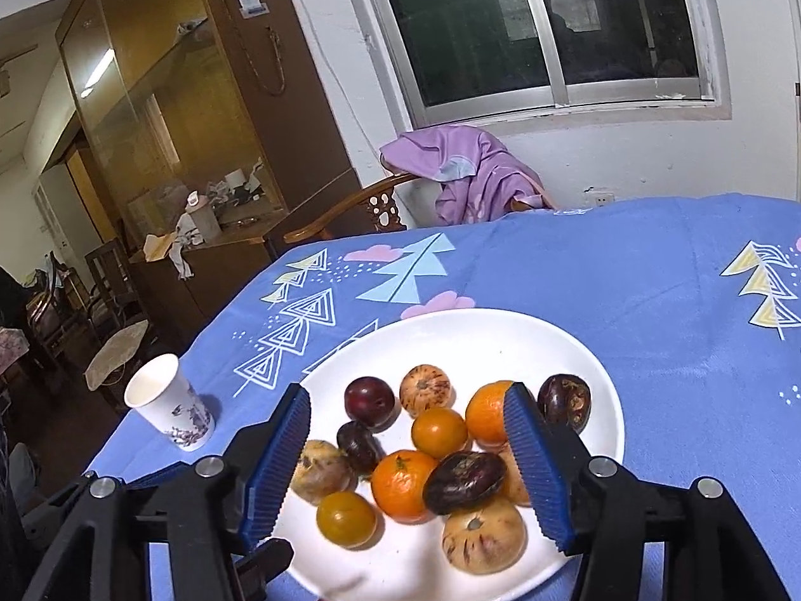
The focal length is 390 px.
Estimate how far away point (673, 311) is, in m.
0.294
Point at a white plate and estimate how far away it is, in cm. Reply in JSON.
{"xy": [400, 581], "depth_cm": 18.2}
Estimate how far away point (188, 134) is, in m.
1.226
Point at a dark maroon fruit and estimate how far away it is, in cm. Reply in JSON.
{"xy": [369, 401], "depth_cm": 28.0}
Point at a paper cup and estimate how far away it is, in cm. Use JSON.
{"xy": [171, 415], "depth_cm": 30.8}
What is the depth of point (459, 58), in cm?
122.9
